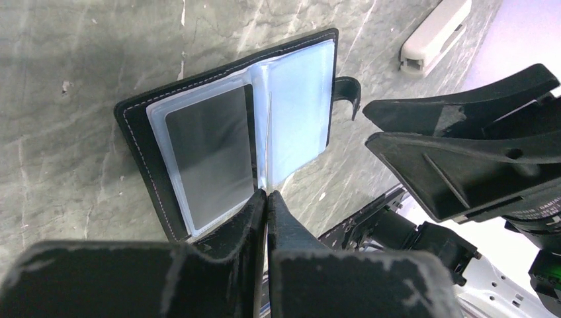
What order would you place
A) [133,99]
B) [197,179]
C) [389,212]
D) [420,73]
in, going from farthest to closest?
[389,212] → [420,73] → [197,179] → [133,99]

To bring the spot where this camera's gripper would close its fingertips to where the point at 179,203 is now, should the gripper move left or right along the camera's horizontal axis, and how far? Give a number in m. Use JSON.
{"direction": "left", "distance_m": 0.052}

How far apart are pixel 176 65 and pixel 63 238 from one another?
0.100 meters

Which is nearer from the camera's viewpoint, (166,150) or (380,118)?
(166,150)

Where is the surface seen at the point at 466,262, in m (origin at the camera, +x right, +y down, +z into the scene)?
(0.268, 0.146, 0.405)

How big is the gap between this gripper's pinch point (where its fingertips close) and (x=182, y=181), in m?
0.049

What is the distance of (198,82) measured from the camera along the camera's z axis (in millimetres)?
143

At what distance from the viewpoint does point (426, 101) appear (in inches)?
8.15

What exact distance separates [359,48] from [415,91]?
0.601 ft

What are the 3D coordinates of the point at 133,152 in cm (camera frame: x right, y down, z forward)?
(-6.9, -0.4, 13.5)

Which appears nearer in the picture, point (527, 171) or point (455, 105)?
point (527, 171)

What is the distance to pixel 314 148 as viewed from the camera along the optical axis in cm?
23.5

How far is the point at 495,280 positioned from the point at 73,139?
496mm

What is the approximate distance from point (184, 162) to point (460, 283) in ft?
1.375

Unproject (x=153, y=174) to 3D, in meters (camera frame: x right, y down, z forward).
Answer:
(-0.065, 0.007, 0.146)

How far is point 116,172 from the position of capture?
140mm

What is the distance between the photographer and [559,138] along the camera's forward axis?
0.511 feet

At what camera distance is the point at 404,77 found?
33.6cm

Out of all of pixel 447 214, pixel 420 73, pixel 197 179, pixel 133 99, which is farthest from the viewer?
pixel 420 73

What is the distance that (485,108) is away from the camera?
201 millimetres

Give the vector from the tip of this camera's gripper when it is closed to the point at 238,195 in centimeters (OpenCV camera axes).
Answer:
(-2.3, 0.6, 4.9)

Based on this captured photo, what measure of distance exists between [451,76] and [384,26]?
0.295 meters

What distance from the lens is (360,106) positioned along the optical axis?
292 millimetres

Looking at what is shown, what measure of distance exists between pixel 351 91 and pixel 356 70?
22mm

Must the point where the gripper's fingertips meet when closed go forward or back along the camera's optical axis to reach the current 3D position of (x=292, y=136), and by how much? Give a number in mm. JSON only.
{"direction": "forward", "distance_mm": 58}

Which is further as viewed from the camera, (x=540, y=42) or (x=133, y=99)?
(x=540, y=42)

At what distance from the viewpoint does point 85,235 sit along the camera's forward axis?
14.3cm
